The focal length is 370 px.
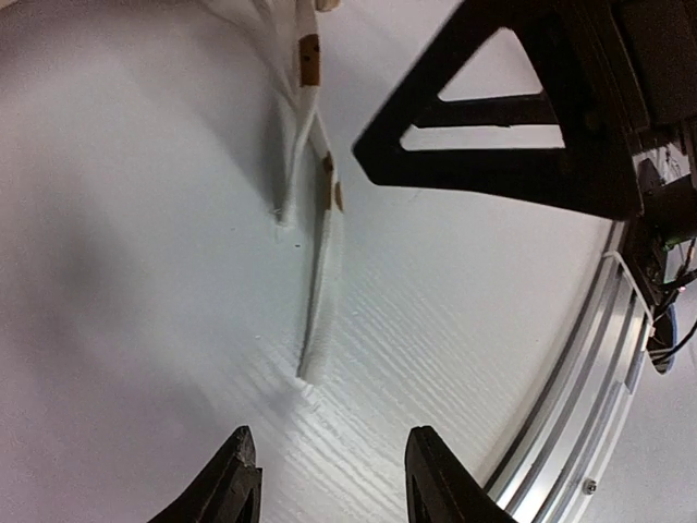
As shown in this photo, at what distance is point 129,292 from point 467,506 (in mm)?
143

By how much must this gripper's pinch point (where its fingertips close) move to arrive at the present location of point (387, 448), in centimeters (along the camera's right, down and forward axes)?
(2.4, 3.9, 6.6)

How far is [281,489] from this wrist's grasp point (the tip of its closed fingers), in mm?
71

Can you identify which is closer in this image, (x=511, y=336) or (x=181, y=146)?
(x=181, y=146)

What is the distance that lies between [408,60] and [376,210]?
12.8 centimetres

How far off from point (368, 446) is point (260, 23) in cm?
24.8

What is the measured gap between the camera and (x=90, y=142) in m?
0.147

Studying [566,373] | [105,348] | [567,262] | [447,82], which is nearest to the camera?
[447,82]

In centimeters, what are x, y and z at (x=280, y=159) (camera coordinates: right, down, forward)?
(-2.9, -4.8, 18.0)

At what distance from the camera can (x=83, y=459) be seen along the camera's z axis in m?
0.112

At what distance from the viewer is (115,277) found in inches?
5.44

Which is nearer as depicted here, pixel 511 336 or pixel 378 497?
pixel 378 497

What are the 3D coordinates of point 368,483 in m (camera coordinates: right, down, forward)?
(0.014, 0.107, 0.152)

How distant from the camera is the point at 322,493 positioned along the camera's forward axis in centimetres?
14.4

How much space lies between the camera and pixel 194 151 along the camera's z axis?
165 millimetres

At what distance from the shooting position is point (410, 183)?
0.106 m

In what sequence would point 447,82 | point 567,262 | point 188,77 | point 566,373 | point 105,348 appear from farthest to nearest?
1. point 567,262
2. point 566,373
3. point 188,77
4. point 105,348
5. point 447,82

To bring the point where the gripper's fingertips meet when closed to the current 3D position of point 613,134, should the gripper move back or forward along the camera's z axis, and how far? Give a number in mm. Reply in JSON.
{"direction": "back", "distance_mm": 34}

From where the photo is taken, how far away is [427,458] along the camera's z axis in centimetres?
7.7

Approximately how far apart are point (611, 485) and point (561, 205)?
0.888ft

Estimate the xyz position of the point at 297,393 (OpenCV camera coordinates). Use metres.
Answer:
(-0.017, 0.060, 0.153)

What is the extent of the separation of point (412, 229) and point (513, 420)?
0.129 m

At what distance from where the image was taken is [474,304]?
19.8cm

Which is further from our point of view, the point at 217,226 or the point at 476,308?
the point at 476,308

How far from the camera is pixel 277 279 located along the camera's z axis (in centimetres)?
16.4

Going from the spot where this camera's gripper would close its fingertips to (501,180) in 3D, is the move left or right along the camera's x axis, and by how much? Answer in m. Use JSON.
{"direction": "right", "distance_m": 0.042}

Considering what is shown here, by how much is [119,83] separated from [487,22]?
0.181 metres
